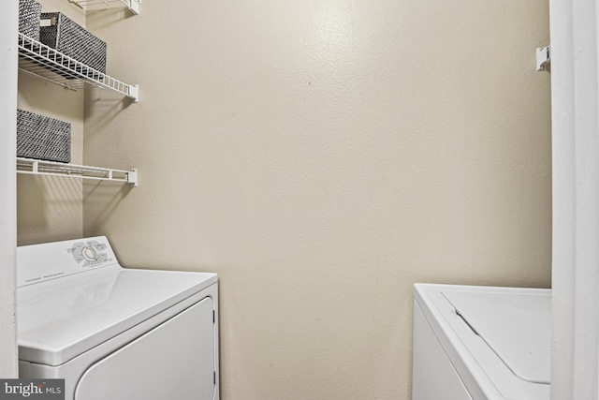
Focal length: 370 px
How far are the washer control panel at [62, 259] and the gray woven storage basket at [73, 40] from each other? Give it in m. Approx. 0.71m.
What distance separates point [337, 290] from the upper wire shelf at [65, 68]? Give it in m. Approx. 1.16m.
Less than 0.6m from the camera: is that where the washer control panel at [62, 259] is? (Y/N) N.
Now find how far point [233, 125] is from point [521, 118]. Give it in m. Approx. 0.98m.
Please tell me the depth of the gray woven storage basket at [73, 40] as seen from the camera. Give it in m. Approx. 1.21m.
